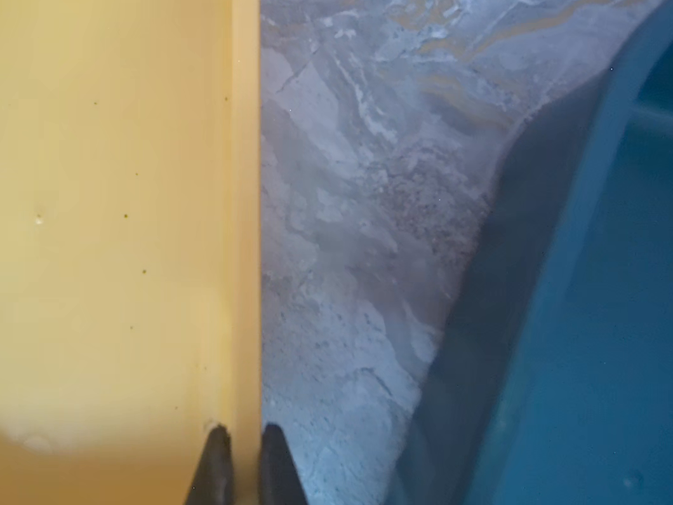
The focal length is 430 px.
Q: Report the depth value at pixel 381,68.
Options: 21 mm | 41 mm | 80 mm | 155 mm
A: 155 mm
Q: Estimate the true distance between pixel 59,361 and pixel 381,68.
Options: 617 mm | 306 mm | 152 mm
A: 152 mm
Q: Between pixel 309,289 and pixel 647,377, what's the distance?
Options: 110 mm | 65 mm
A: 110 mm
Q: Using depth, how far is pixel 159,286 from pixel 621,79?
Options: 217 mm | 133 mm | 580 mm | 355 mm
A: 133 mm
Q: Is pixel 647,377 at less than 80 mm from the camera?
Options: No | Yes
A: No
